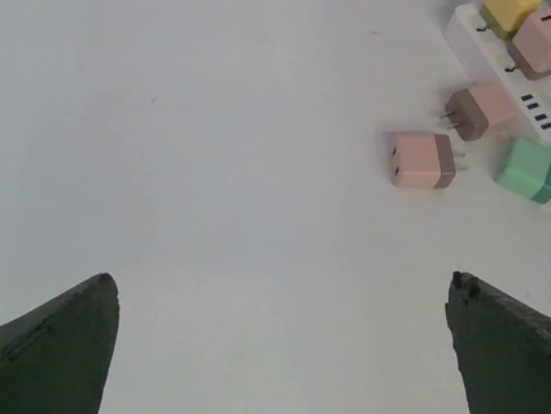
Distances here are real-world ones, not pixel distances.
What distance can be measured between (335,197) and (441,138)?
0.331ft

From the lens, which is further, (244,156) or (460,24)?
(460,24)

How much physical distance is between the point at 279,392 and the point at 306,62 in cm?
29.0

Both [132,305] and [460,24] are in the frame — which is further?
[460,24]

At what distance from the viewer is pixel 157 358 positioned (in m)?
0.387

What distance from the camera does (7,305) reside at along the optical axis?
0.395 meters

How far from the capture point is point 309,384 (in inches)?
15.27

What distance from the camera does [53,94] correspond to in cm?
47.4

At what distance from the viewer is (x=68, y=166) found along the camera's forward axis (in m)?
0.446

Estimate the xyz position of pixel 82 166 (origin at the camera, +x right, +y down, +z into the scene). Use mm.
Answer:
(-153, -32, 447)

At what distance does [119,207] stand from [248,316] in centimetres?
13.1

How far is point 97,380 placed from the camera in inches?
5.18

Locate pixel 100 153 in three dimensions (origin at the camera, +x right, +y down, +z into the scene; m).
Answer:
(-0.141, -0.043, 0.453)

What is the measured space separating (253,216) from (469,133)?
20.1 cm

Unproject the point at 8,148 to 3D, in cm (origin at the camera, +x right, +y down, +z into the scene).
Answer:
(-21.3, -4.6, 44.8)

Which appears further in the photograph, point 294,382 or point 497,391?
point 294,382

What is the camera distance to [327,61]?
513 mm

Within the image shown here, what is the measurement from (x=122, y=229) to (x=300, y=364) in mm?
167

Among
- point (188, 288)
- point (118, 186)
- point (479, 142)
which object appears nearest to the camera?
point (188, 288)

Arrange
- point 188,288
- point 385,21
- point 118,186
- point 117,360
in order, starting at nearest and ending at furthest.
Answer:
point 117,360 → point 188,288 → point 118,186 → point 385,21

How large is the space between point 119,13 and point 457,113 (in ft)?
1.043

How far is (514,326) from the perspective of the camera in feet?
0.339

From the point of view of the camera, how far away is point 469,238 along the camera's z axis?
1.469ft
